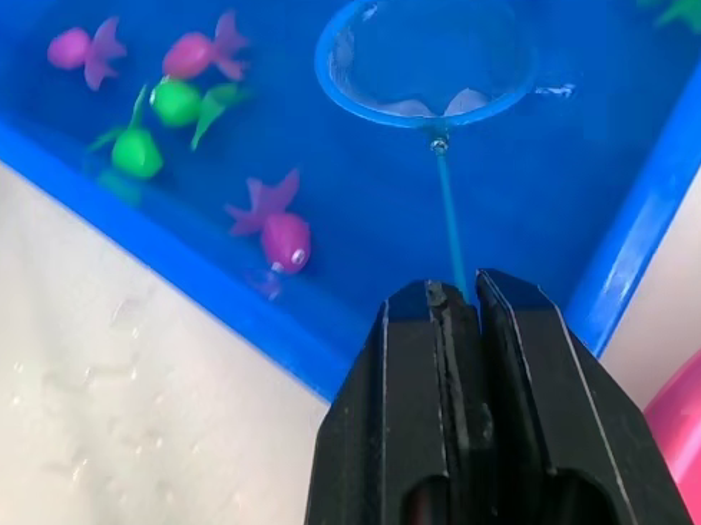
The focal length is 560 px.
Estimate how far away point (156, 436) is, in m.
0.226
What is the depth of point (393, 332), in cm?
7.0
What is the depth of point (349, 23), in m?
0.194
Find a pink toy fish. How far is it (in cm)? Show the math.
Position in the image: (73, 49)
Edges: (55, 66), (125, 48)
Size in pixels = √((125 − 55)² + (66 − 48)²) = 72 px
Real size ≈ 3.2 cm
Depth = focal length × real size / size in pixels = 560 × 3.2 / 72 = 24.9 cm
